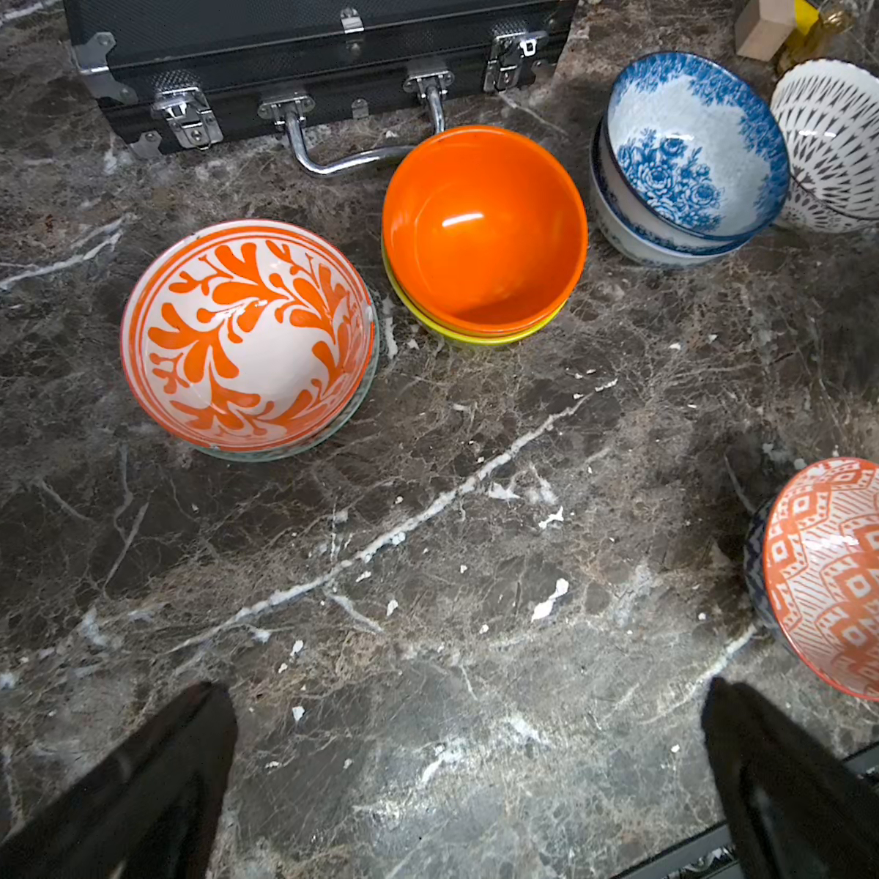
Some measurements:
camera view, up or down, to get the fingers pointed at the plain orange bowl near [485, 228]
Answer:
up
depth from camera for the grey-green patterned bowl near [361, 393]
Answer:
approximately 24.1 cm
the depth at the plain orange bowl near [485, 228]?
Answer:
approximately 30.0 cm
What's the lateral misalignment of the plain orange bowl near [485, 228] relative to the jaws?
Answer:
right: 1.1 cm
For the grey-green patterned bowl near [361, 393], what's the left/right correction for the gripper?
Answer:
left: 5.2 cm
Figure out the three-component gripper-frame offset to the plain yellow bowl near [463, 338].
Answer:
left: 0.3 cm; up: 0.8 cm; forward: 19.2 cm
